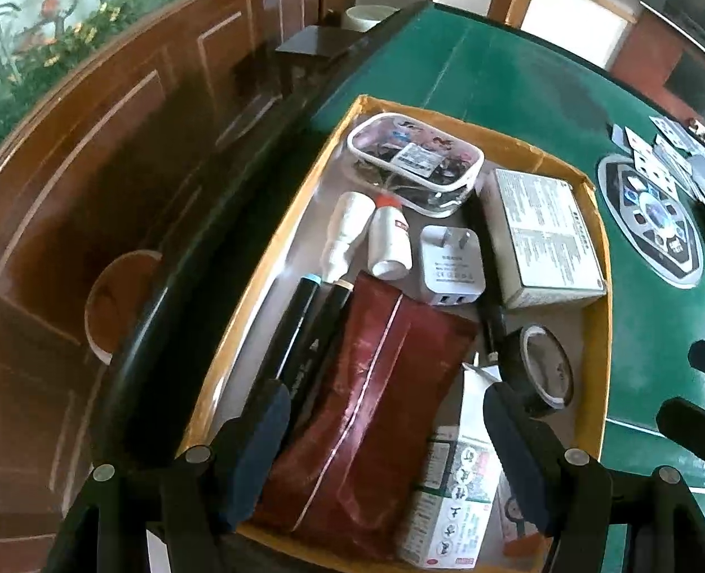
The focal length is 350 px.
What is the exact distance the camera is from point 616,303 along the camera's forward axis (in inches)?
9.15

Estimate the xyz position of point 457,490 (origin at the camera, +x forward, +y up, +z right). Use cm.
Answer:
(13.7, -9.6, 4.7)

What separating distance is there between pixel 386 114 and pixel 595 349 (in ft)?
0.756

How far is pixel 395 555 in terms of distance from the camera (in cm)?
13.1

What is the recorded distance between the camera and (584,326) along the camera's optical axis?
0.211 m

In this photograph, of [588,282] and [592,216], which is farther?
[592,216]

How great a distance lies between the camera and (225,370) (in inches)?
6.91

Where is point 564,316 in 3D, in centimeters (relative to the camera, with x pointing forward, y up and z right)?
(21.7, -2.0, 15.3)

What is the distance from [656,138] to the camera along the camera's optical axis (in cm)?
37.5

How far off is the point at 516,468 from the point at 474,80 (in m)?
0.441

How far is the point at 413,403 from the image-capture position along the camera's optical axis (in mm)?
170

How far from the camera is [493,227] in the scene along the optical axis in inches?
8.70

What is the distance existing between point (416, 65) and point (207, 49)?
84.8 cm

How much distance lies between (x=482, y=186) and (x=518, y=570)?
27.8 centimetres

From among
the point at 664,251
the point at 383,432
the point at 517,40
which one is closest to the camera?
the point at 383,432

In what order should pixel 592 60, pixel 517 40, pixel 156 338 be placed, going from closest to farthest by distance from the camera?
1. pixel 156 338
2. pixel 517 40
3. pixel 592 60

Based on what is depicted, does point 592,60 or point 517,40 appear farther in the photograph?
point 592,60

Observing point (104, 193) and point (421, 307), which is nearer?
point (421, 307)

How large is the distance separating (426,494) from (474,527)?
31 millimetres

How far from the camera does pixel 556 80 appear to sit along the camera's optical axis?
403 mm

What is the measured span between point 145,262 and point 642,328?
0.883 metres

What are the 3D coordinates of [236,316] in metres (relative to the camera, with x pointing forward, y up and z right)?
(0.177, -0.015, -0.061)

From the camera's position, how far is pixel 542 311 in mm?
211
